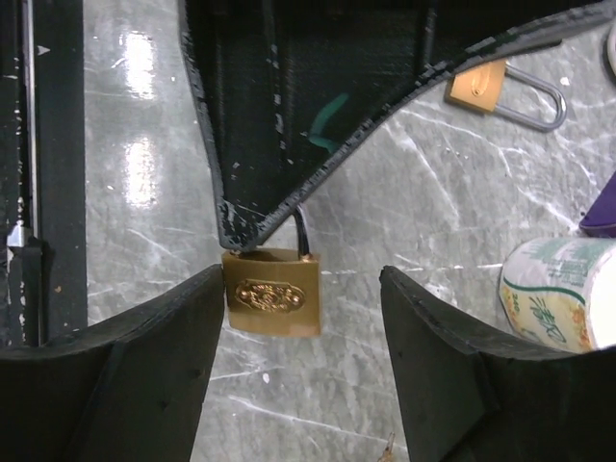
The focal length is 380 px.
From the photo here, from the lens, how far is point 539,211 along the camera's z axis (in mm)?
364

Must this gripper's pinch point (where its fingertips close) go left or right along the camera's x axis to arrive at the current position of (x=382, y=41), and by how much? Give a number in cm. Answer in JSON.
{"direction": "right", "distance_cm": 2.2}

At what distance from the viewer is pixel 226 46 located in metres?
0.102

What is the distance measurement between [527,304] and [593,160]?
0.580ft

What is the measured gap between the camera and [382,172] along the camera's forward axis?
0.331 metres

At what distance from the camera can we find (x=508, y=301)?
1.116 feet

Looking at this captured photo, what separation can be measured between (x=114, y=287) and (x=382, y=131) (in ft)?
0.831

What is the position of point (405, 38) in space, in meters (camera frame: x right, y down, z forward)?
(0.022, -0.046, 0.090)

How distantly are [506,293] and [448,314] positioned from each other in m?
0.286

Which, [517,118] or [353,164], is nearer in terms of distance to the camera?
[353,164]

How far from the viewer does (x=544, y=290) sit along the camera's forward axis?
0.987 ft

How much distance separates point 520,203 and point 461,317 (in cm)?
31.3

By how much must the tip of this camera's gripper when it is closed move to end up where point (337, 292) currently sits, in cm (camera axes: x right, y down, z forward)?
(2.4, 3.5, 17.4)

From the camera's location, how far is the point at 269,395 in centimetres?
31.1

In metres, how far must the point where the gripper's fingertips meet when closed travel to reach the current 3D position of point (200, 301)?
0.043

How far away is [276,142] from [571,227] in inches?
14.65

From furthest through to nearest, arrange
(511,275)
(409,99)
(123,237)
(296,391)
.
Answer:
(511,275)
(296,391)
(123,237)
(409,99)

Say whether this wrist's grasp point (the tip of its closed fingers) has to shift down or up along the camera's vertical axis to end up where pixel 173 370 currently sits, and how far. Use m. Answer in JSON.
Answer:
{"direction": "down", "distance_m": 0.018}

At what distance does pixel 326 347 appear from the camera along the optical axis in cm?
32.1

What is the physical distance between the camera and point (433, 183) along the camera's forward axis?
1.119 feet

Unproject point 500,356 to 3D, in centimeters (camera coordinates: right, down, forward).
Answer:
(3.1, 2.1, 6.2)

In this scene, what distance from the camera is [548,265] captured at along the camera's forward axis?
30.7 cm

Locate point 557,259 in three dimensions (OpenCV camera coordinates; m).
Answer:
(0.195, 0.024, 0.302)

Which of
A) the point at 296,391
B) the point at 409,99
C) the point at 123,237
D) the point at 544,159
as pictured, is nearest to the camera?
the point at 409,99

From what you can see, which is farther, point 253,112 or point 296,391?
point 296,391

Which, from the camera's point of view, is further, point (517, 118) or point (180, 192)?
point (517, 118)

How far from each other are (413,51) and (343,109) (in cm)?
2.2
